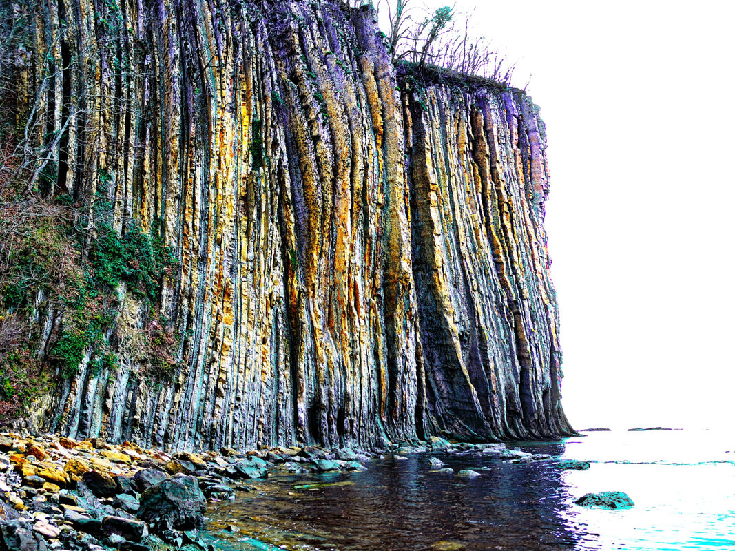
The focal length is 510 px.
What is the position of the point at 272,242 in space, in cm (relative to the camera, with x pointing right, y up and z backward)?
(-358, 126, -1909)

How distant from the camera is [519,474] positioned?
12594mm

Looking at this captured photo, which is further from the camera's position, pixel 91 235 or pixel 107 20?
pixel 107 20

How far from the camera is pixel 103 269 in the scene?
1406cm

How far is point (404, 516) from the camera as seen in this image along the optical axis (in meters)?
7.65

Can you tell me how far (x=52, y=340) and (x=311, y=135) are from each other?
13.5 metres

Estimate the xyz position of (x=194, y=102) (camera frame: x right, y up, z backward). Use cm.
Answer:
(-632, 633, -1851)

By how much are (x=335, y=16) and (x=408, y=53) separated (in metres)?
5.49

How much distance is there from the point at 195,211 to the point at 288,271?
4.19 metres

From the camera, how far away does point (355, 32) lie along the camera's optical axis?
2756cm

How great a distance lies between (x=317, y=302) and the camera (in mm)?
19582

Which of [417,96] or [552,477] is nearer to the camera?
[552,477]

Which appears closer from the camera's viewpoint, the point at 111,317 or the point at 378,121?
the point at 111,317

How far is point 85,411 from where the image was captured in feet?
38.9

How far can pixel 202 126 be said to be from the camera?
18.3 meters

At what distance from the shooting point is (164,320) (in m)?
15.0

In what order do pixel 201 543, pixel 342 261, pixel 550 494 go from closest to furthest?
1. pixel 201 543
2. pixel 550 494
3. pixel 342 261

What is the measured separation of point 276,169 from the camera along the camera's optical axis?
20.3 meters

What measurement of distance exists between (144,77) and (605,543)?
18.6 meters

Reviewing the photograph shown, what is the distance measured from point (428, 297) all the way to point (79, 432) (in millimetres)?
16350

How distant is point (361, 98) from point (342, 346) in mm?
12580

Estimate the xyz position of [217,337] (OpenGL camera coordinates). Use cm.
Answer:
(-472, -194, -1593)

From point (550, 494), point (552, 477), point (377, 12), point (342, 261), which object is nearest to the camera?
point (550, 494)
